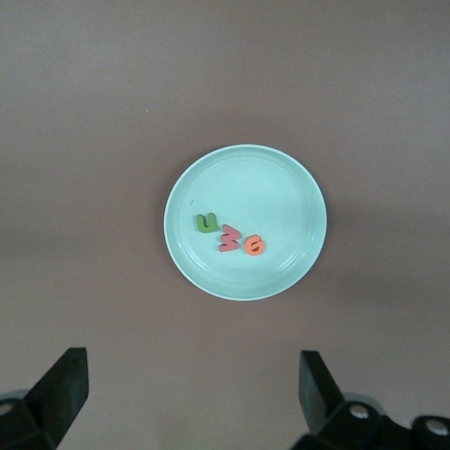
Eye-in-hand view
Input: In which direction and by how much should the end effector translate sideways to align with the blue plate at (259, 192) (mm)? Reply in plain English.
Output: Approximately 61 mm right.
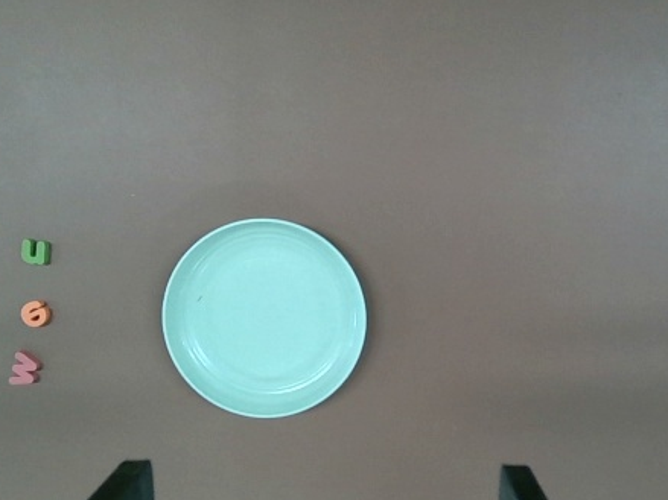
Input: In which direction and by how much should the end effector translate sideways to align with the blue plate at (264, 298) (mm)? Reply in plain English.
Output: Approximately 92 mm left.
